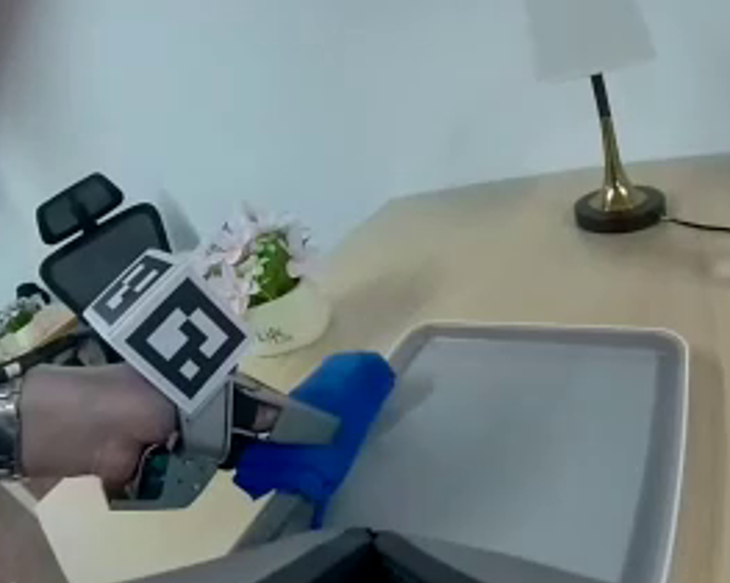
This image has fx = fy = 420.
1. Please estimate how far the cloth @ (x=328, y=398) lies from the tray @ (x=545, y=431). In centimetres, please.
approximately 17.3 cm
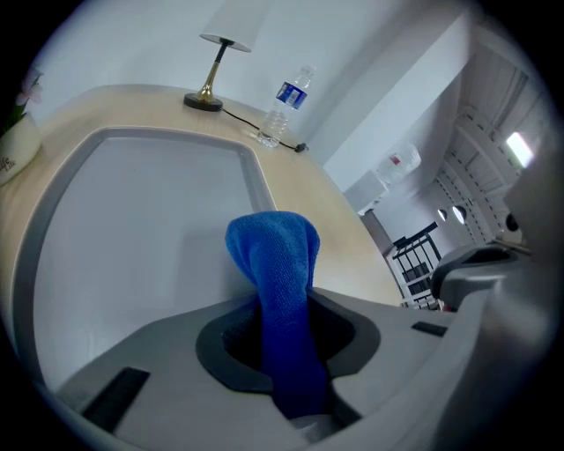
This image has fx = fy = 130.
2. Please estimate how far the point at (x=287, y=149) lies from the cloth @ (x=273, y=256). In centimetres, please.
approximately 40.5 cm
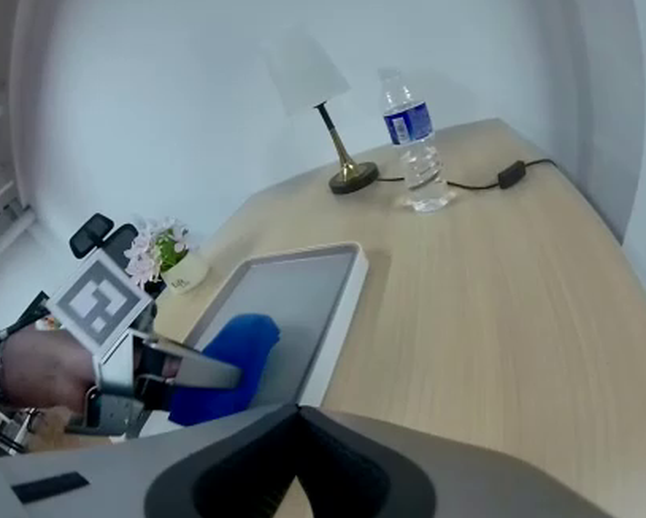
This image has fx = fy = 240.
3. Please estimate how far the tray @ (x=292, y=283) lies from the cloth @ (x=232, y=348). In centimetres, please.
approximately 14.8 cm
